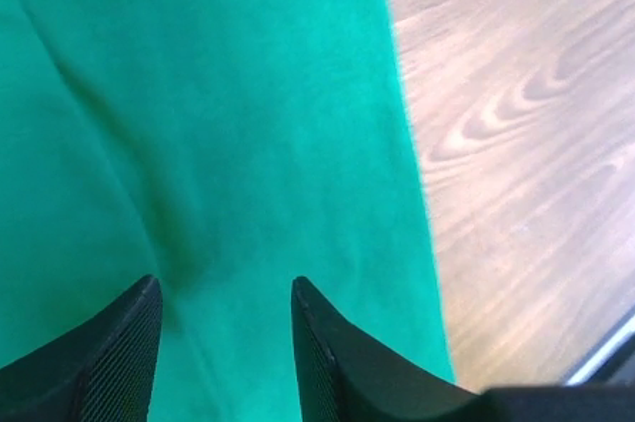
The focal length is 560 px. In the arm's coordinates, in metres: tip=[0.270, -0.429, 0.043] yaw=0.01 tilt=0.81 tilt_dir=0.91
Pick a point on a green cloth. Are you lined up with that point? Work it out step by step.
Green cloth: at (76, 81)
Spot straight below the gripper: (179, 261)
Error right in the image ≈ -0.027 m
Error up in the image ≈ 0.053 m
Image right, in the arm's axes = (cos(yaw), sin(yaw)) = (cos(0.01), sin(0.01)) = (1.000, 0.010)
Image up, in the arm's axes = (-sin(yaw), cos(yaw)) = (-0.010, 1.000)
Move = error right * image right + error up * image up = -0.027 * (1.000, 0.010) + 0.053 * (-0.010, 1.000) = (-0.028, 0.053) m
New position = tip + move = (0.270, -0.429) + (-0.028, 0.053) = (0.242, -0.376) m
Distance to move = sqrt((-0.028)^2 + 0.053^2) = 0.060 m
Lined up (within 0.02 m)? 0.060 >= 0.02, so no
